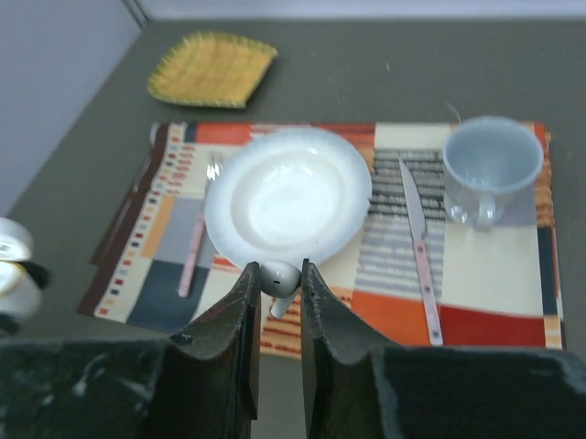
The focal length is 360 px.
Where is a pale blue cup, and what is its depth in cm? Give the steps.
Position in the image: (493, 155)
Opposite edges: (445, 208), (523, 126)
Size in the image = √((523 − 445)² + (208 − 126)²) = 113 px
Physical size ≈ 11.6 cm
Distance from the camera = focal length × physical size ÷ size in the image = 360 × 11.6 ÷ 113 = 37.0 cm
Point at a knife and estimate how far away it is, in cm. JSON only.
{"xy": [412, 196], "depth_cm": 43.4}
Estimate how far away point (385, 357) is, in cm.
3.3
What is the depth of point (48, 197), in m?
0.603
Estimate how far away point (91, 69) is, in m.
0.739
